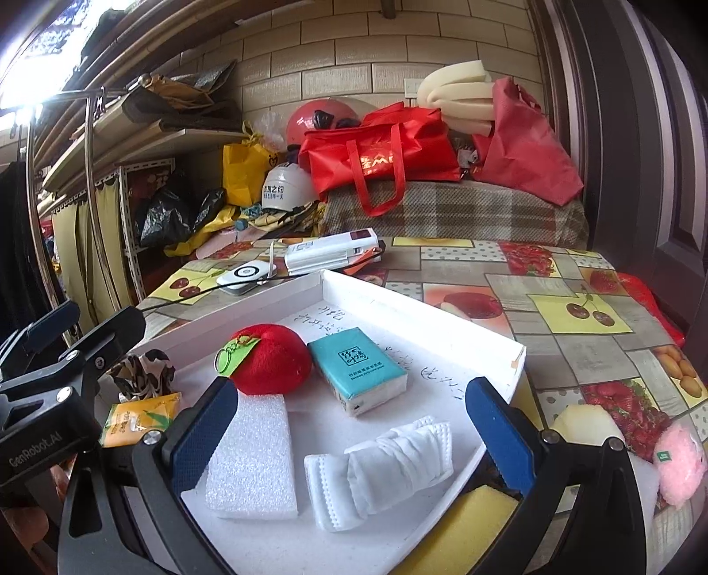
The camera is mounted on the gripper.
Input: I'd like the distance from the camera to the spot at pixel <406, 388>.
Output: 19.8 cm
Input: How far from the camera would you say the spot at pixel <305, 510> is?
Output: 11.9 cm
Input: The spot at pixel <423, 499> to the spot at pixel <278, 522>, how far?
Output: 8.4 cm
